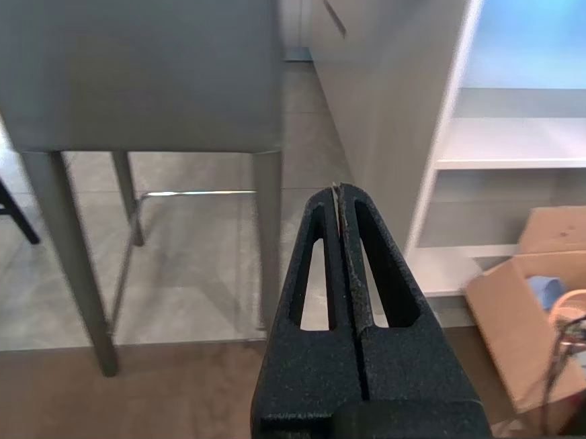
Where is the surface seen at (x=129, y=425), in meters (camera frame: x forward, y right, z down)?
(0.862, -0.322, 0.409)

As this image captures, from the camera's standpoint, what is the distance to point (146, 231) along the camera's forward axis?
1.309 metres

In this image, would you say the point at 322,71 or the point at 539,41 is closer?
the point at 539,41

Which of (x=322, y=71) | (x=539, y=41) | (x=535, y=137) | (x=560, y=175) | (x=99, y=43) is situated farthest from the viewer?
(x=322, y=71)

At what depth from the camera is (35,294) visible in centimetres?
111.3

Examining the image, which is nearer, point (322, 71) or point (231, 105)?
point (231, 105)

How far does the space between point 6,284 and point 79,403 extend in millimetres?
441

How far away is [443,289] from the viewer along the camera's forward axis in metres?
0.976

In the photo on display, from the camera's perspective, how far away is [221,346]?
1005 millimetres

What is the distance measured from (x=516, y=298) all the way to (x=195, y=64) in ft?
2.460

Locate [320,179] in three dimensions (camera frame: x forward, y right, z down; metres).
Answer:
(1.542, 0.100, -0.143)

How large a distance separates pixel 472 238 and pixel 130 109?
908mm

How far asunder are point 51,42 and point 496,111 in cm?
84.9

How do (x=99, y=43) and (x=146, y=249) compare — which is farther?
(x=146, y=249)

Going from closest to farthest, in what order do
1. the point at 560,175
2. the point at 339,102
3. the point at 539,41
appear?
the point at 539,41, the point at 560,175, the point at 339,102

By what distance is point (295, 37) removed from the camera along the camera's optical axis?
236.6 cm

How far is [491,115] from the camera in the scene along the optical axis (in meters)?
0.917

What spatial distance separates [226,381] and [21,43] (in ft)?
2.367

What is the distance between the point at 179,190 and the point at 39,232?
0.432m

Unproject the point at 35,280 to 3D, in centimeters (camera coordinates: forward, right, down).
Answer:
(114.9, -67.5, 16.0)

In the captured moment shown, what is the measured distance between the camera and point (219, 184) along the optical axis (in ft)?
4.973

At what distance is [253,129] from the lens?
0.614m

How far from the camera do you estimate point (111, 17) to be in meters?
0.515
